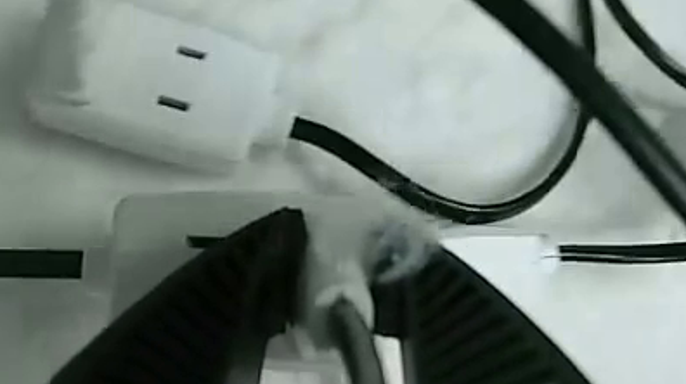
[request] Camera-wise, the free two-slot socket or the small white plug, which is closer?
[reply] The small white plug, by the look of it.
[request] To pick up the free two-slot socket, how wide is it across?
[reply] Probably around 31 millimeters.
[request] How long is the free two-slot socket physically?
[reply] 49 millimeters or so.
